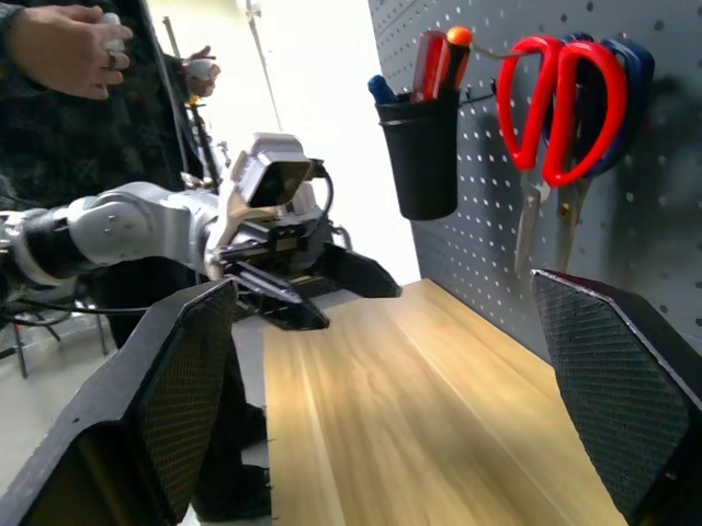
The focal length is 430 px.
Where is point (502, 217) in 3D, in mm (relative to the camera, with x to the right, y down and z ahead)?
(161, -46, 445)

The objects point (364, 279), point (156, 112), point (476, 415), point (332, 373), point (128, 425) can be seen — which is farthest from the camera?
point (156, 112)

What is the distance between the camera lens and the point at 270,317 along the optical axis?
0.252 m

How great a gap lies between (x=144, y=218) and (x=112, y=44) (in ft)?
1.214

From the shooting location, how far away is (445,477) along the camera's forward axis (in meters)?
0.330

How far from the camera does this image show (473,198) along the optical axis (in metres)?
0.498

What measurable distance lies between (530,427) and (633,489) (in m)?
0.324

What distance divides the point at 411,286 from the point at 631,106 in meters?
0.505

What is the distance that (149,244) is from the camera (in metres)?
0.348

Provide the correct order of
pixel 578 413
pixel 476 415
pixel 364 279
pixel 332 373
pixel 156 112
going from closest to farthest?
pixel 578 413 → pixel 364 279 → pixel 476 415 → pixel 332 373 → pixel 156 112

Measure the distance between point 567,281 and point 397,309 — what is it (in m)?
0.559

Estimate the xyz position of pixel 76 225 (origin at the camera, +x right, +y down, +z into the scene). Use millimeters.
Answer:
(-212, -29, 337)

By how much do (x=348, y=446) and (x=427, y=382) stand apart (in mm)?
111

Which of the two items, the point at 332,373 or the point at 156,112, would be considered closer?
the point at 332,373

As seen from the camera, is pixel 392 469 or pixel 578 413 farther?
pixel 392 469

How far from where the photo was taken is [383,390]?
1.497 ft

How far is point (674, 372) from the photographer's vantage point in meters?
0.061

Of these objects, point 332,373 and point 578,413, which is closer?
point 578,413

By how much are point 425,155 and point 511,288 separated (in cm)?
18.3

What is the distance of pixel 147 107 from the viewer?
81.6 cm

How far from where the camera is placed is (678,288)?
10.29 inches

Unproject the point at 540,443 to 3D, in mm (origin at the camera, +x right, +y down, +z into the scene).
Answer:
(152, 143, 338)

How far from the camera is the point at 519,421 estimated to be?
367mm
